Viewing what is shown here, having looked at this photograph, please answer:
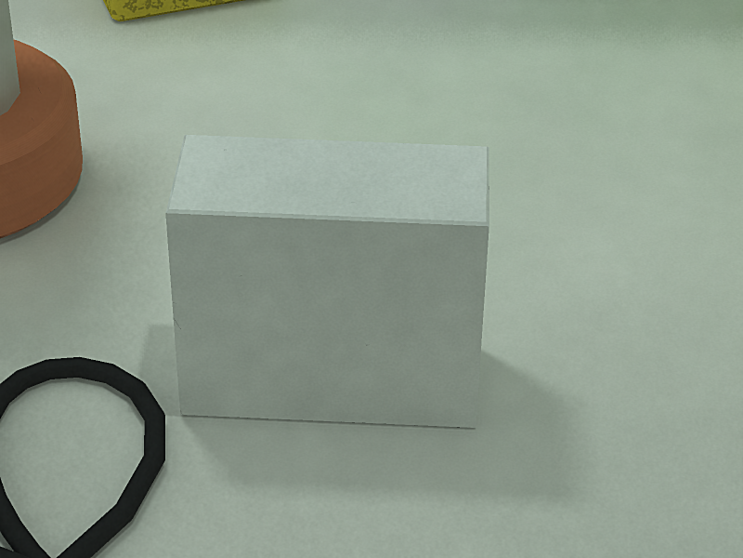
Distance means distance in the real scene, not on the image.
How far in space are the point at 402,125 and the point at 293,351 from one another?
16.3 centimetres

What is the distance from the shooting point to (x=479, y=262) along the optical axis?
48.2 cm

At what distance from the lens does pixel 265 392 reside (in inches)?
20.30

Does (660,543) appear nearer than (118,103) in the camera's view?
Yes

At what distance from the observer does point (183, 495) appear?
0.498 meters

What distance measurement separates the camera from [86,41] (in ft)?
2.259

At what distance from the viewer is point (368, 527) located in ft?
1.605

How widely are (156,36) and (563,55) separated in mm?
157

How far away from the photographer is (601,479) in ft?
1.657

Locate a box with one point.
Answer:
(329,279)

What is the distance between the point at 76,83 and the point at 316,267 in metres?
0.214

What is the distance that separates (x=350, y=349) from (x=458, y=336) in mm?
31

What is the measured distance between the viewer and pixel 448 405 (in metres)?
0.515

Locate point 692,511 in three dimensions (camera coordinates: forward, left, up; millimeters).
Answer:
(495, -89, -65)

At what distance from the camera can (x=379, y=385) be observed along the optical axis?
51.2cm

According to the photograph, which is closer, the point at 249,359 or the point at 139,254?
the point at 249,359

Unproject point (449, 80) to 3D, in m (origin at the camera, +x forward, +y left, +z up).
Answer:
(0.670, -0.029, 0.074)
